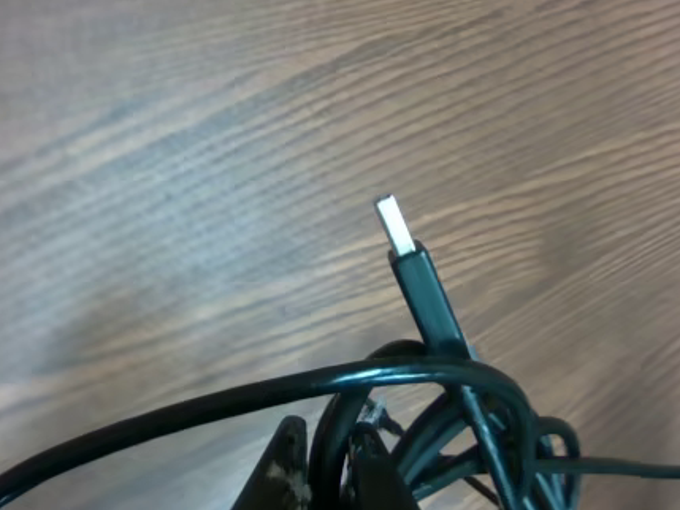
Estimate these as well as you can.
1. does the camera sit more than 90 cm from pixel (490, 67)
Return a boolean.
false
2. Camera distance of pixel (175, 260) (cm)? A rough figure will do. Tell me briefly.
That's 29 cm.
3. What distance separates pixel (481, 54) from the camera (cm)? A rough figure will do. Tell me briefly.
It's about 37 cm away.
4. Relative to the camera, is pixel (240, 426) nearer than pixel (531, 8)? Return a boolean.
true
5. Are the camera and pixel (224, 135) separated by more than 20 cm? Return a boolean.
true
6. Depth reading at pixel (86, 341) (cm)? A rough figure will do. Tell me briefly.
27 cm, roughly.
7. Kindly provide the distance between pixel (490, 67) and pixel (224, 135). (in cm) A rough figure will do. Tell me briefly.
Somewhere around 20 cm.
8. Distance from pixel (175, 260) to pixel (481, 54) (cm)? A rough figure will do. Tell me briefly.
It comes to 25 cm.
